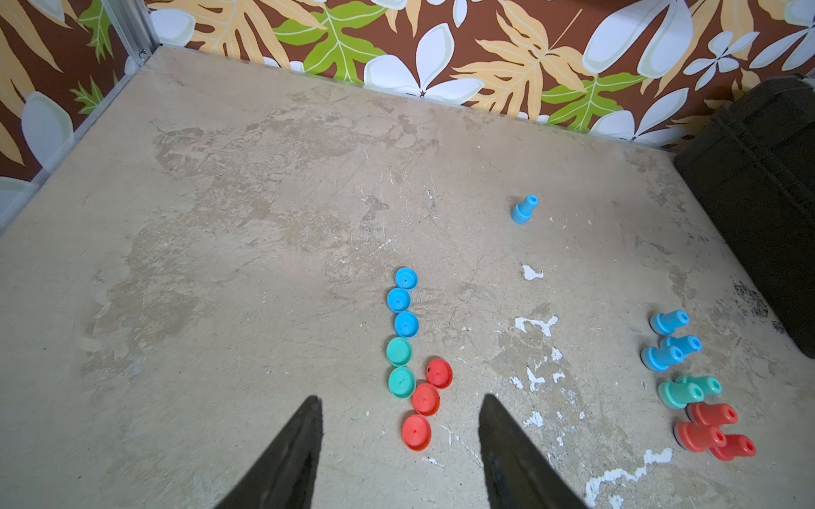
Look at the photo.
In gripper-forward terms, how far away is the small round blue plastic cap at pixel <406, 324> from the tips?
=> approximately 6.9 in
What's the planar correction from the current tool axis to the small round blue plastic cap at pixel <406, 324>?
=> right: 0.1 in, down: 4.5 in
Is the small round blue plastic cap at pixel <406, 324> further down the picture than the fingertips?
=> no
